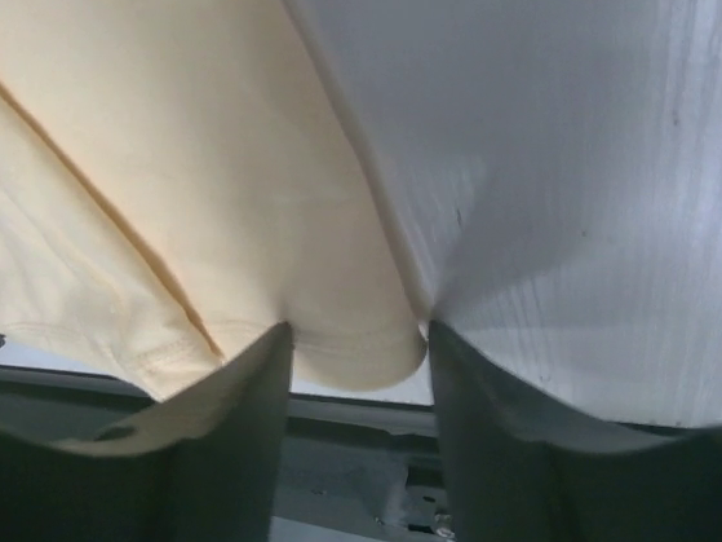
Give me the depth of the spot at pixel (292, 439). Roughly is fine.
24 cm
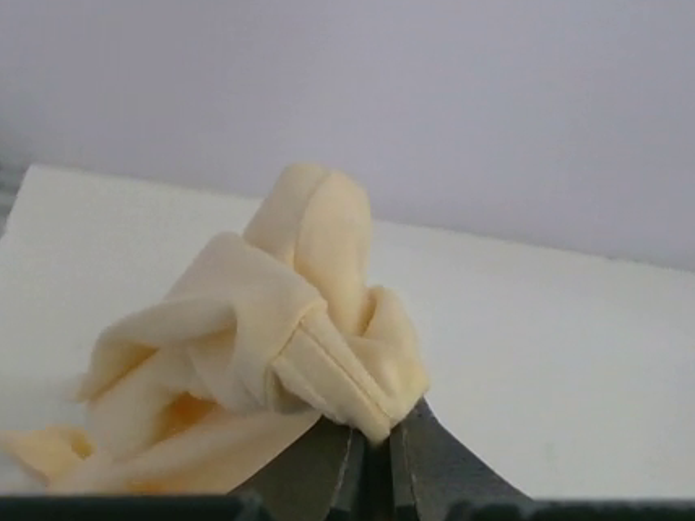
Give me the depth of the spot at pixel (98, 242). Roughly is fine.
69 cm
